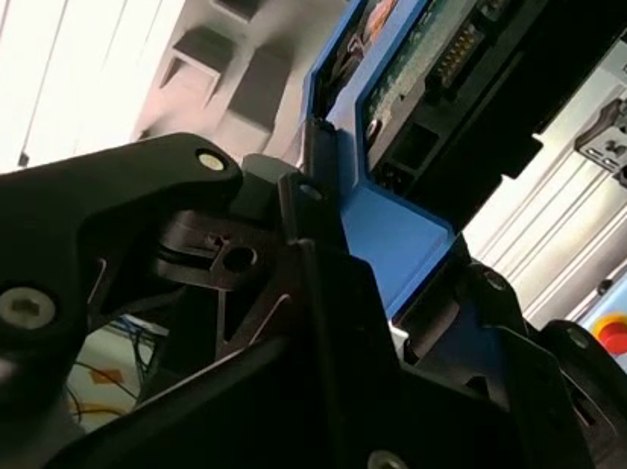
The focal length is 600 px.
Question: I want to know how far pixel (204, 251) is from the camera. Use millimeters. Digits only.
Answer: 109

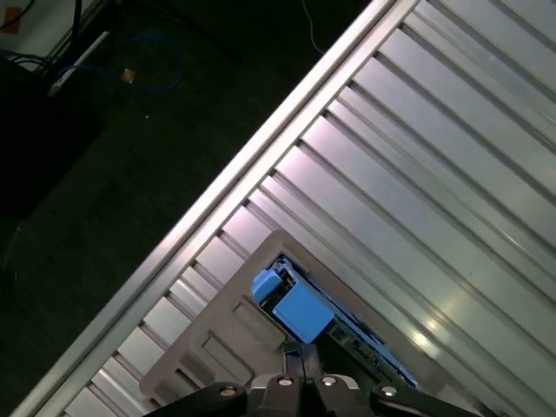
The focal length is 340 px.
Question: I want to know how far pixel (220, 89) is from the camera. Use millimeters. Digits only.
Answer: 1173

